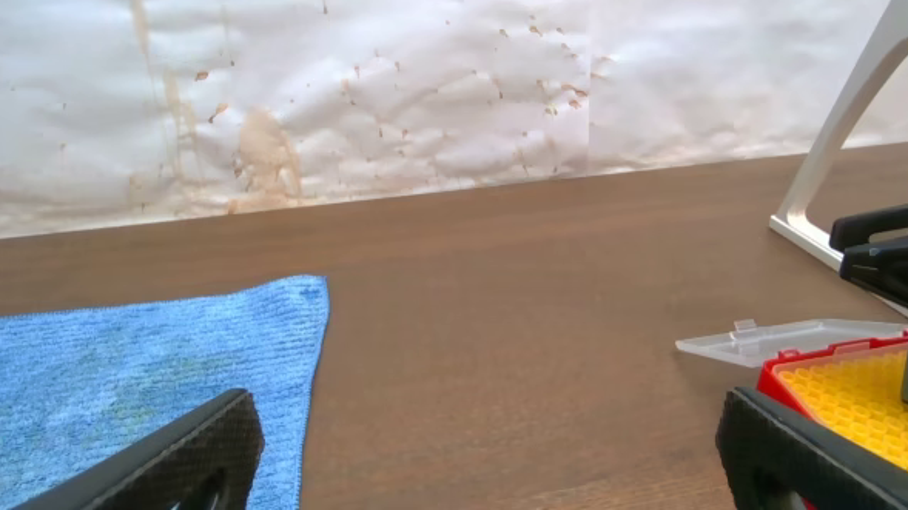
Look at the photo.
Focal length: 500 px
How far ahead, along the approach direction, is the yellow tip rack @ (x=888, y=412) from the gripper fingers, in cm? That'd be 12 cm.
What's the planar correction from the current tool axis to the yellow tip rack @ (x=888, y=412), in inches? It's 8 in right and 4 in down in the gripper's frame.
